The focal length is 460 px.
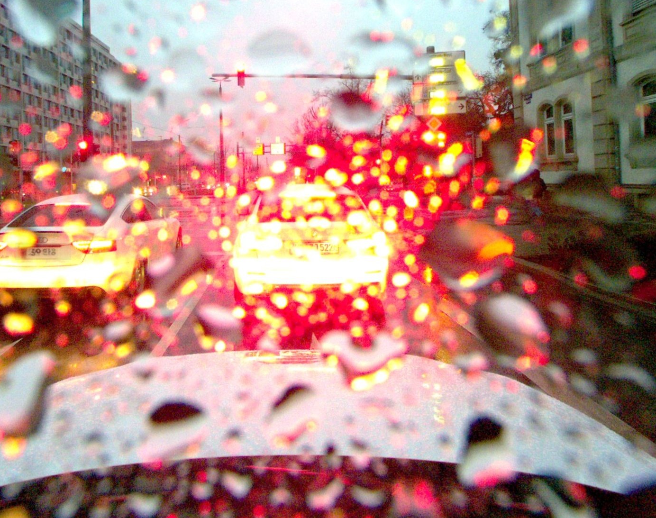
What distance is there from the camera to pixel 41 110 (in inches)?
2587

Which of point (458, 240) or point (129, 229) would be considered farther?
point (458, 240)

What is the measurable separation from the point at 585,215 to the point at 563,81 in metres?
4.42

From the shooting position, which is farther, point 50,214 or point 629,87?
point 629,87

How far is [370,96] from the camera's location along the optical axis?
53.5 ft

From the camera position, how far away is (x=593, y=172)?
1485 cm

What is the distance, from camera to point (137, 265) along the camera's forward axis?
5831 mm

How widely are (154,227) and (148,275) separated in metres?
0.71

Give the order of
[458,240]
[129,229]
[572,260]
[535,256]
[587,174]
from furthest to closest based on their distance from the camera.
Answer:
1. [587,174]
2. [458,240]
3. [535,256]
4. [572,260]
5. [129,229]

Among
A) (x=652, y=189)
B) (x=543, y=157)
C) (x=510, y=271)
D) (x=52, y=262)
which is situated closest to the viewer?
(x=52, y=262)

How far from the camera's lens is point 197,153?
46437 millimetres

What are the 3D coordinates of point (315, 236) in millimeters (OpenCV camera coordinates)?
(-170, -257, 5018)

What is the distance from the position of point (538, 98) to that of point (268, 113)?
53.7 m

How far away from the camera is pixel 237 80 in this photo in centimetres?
1601

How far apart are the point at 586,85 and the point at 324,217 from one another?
43.6ft

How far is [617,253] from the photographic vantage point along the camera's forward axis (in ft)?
22.5

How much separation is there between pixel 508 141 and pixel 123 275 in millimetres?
14234

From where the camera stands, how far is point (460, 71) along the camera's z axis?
51.8 ft

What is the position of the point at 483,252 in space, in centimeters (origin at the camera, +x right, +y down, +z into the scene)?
(299, -20, 965)

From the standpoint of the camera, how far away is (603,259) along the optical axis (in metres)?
6.95

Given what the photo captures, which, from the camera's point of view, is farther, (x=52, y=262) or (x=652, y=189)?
(x=652, y=189)

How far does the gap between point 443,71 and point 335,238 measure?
13056 mm

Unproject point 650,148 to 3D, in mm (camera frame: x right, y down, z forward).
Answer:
(8464, -3017, 13049)
